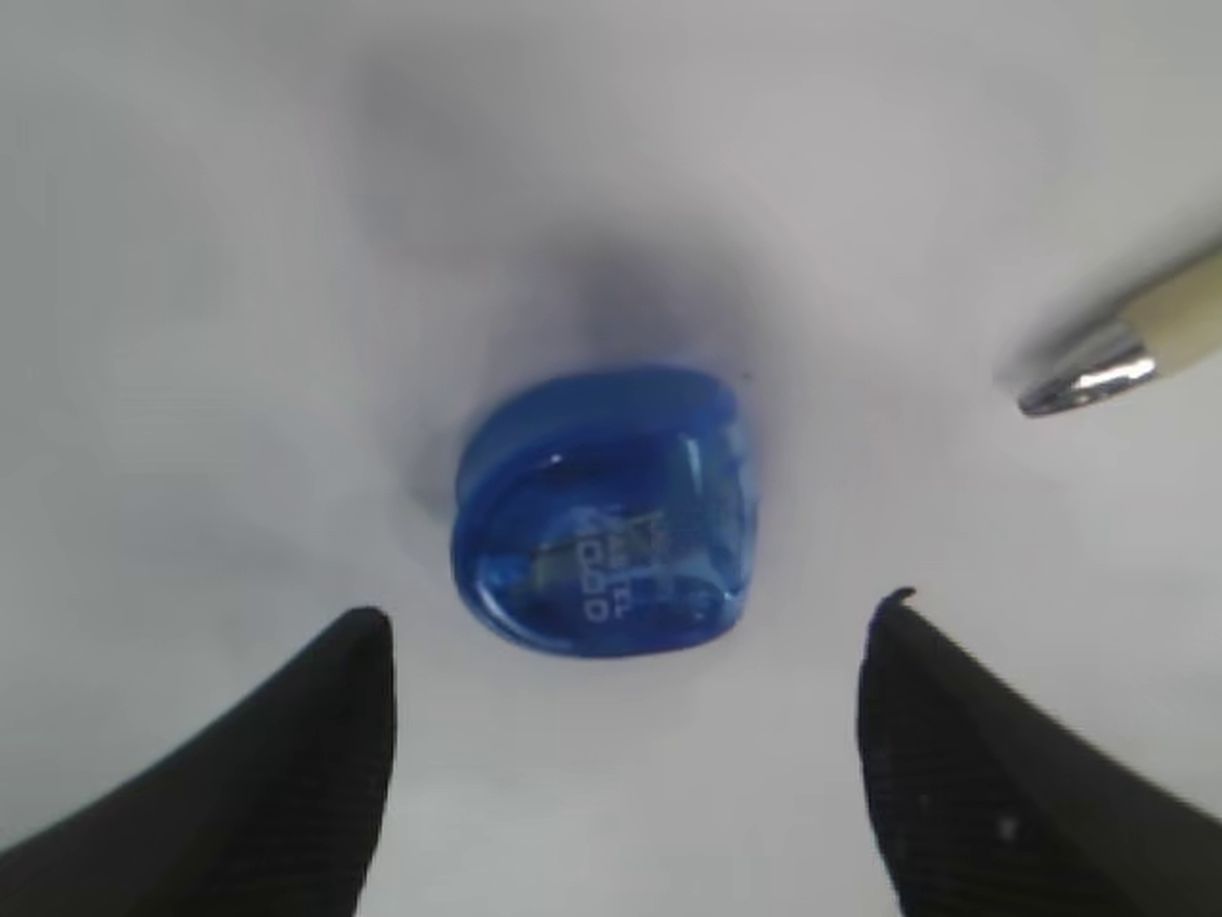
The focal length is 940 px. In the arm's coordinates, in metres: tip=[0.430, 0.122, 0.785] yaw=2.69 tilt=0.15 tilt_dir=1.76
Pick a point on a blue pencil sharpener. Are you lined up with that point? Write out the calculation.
Blue pencil sharpener: pixel (611, 505)
Where the gripper would land: (627, 654)
Offset right in the picture ~ -0.002 m
Offset up in the picture ~ 0.024 m
Picture right, in the arm's axes = (cos(yaw), sin(yaw)) = (cos(2.69), sin(2.69)) = (-0.900, 0.436)
Picture up, in the arm's axes = (-sin(yaw), cos(yaw)) = (-0.436, -0.900)
Move = offset right * picture right + offset up * picture up = -0.002 * (-0.900, 0.436) + 0.024 * (-0.436, -0.900) = (-0.009, -0.022) m
Target = tip + move = (0.430, 0.122) + (-0.009, -0.022) = (0.421, 0.100) m
Length of the move = sqrt((-0.009)**2 + (-0.022)**2) = 0.024 m
Lined up (within 0.02 m)? 0.024 >= 0.02, so no
